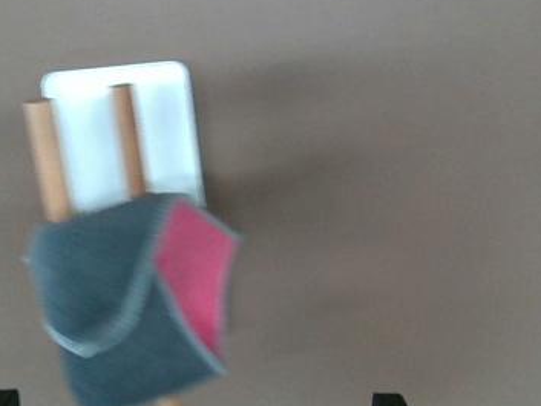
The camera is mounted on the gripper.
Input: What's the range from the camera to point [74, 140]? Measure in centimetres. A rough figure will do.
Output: approximately 44 cm
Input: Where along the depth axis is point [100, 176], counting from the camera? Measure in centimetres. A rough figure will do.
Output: approximately 45 cm
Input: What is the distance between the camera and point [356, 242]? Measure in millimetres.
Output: approximately 492 mm
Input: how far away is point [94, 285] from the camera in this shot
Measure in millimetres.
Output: approximately 333 mm
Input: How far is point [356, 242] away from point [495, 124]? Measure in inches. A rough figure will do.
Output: approximately 6 in
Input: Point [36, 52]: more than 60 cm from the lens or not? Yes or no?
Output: no
